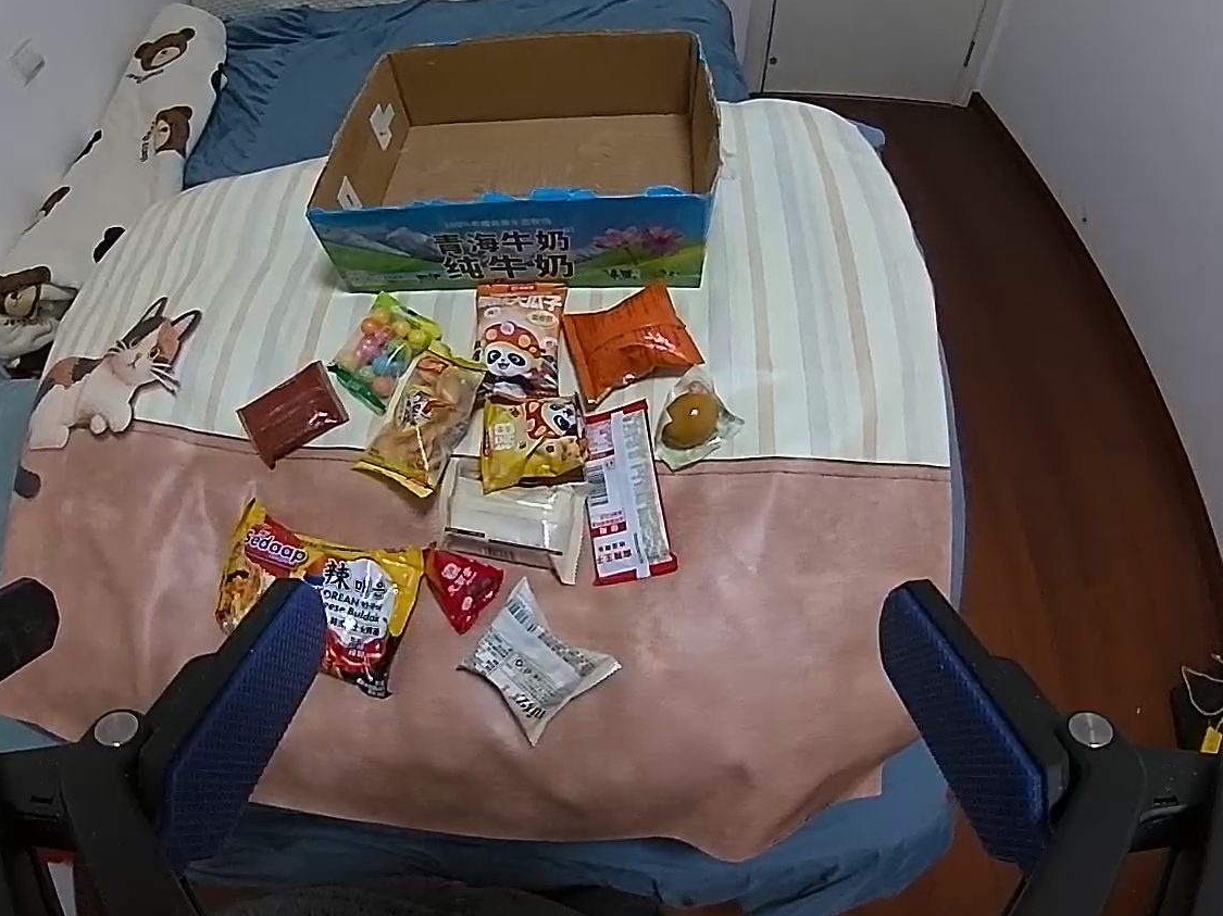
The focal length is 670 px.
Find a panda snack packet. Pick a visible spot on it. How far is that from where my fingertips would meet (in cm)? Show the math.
Where the fingertips would meet: at (619, 579), depth ≈ 12.9 cm
Panda snack packet: at (518, 314), depth ≈ 54.0 cm
Forward = object depth - fingertip depth = 54.0 - 12.9 = 41.1 cm
Right of the fingertips ≈ -7.9 cm
Down from the fingertips ≈ -10.2 cm
Straight-line distance = √(forward² + right² + down²) = √(41.1² + (-7.9)² + (-10.2)²) = 43.1 cm
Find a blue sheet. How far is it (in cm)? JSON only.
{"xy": [294, 63], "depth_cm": 127.8}
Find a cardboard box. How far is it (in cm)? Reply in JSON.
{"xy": [565, 157], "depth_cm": 63.3}
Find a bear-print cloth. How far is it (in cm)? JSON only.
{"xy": [149, 127], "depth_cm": 101.4}
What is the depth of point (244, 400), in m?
0.509
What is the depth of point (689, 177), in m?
0.611
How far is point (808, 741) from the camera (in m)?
0.399
